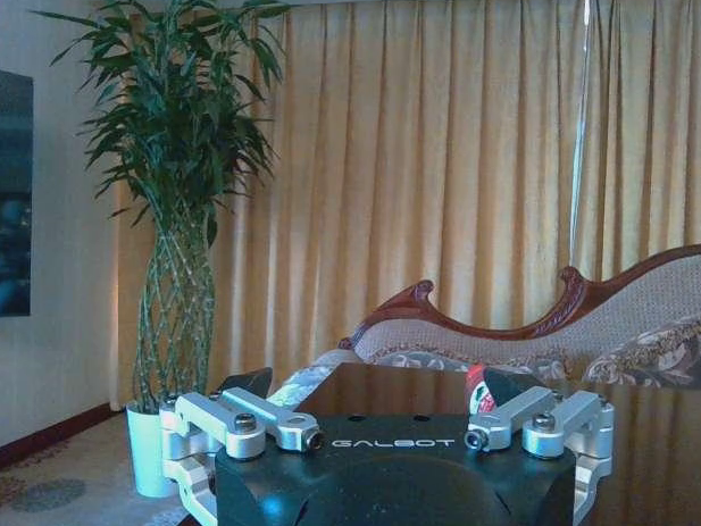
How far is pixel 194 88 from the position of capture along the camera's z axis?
176.8 centimetres

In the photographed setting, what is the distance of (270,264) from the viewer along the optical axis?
7.977ft

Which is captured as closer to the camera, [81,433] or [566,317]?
[566,317]

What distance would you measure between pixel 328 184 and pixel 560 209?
1180 millimetres

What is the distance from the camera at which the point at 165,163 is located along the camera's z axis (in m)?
1.73

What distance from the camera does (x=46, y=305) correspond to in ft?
7.12

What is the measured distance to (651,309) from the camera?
5.235ft

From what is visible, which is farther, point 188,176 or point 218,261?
point 218,261

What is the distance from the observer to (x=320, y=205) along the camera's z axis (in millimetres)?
2412

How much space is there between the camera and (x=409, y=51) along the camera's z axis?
234.3 centimetres

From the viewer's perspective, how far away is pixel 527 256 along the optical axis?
221.7 centimetres

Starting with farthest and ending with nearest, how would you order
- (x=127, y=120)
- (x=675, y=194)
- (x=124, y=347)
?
(x=124, y=347), (x=675, y=194), (x=127, y=120)

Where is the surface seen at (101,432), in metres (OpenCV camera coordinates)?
(-1.315, 0.896, 2.346)

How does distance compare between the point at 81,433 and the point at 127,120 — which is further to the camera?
the point at 81,433

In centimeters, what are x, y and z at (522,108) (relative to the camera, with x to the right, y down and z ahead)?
(86.3, -77.7, 224.1)

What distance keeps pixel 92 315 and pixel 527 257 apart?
2338 millimetres

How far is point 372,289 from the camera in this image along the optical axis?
2.37 metres

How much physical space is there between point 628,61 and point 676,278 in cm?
119.7

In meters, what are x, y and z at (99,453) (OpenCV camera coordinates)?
(-1.192, 0.907, 2.103)

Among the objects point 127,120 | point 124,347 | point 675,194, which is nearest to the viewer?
point 127,120

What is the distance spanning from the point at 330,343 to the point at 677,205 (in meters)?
1.86

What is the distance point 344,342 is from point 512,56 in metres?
1.66

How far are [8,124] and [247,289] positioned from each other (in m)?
1.24
